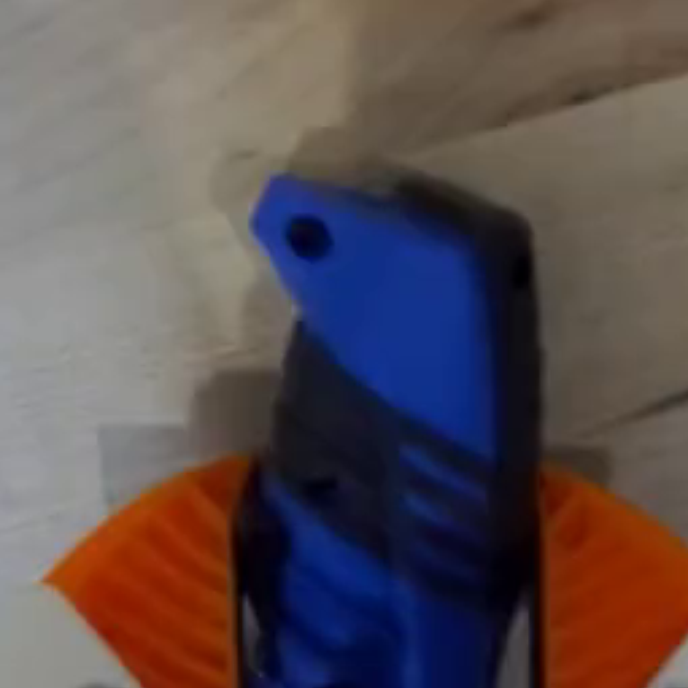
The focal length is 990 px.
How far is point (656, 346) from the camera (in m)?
0.184
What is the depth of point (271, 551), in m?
0.177
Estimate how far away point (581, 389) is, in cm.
18.8
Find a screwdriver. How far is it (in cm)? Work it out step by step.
Pixel: (397, 349)
Edges: (257, 503), (535, 508)
Span in pixels = sqrt((535 - 257)**2 + (508 - 503)**2) = 278 px
Physical span ~ 4.9 cm
Distance = focal length * physical span / span in pixels = 990 * 4.9 / 278 = 17.4 cm
